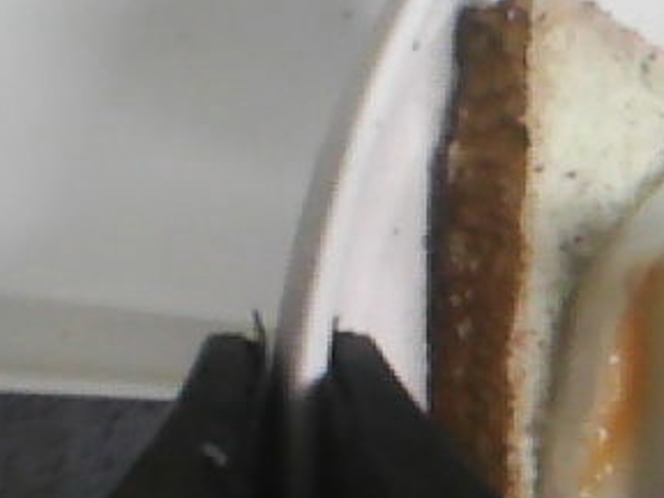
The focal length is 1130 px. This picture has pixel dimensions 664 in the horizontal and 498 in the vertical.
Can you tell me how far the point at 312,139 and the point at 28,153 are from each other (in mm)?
100

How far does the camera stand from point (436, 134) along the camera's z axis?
15.0cm

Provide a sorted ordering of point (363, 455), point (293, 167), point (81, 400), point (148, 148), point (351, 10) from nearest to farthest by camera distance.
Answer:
1. point (363, 455)
2. point (81, 400)
3. point (148, 148)
4. point (293, 167)
5. point (351, 10)

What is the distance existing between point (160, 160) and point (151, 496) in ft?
0.634

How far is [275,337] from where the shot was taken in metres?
0.116

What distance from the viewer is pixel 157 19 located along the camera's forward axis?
0.916ft

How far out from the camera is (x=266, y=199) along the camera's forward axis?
30.3 centimetres

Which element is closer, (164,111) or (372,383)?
(372,383)

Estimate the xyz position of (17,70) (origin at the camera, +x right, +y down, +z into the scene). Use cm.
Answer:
(-6.9, -3.9, 24.3)

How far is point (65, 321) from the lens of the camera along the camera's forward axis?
243 mm

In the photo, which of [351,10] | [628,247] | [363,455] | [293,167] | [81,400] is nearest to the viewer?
[363,455]

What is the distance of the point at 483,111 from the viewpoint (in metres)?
0.146

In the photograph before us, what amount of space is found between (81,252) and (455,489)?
0.177 meters

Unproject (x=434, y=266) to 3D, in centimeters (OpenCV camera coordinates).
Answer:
(1.4, 0.2, 15.2)

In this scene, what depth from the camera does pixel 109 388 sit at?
0.240 m

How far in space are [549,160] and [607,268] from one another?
0.054 feet

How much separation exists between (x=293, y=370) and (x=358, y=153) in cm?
2.3

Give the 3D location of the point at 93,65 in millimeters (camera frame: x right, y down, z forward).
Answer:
(-56, -43, 261)

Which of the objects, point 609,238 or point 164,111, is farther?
point 164,111

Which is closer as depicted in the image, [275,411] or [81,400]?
[275,411]

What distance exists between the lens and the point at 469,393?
0.147m

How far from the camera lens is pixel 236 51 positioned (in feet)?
0.989

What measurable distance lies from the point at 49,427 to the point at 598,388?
5.31 inches
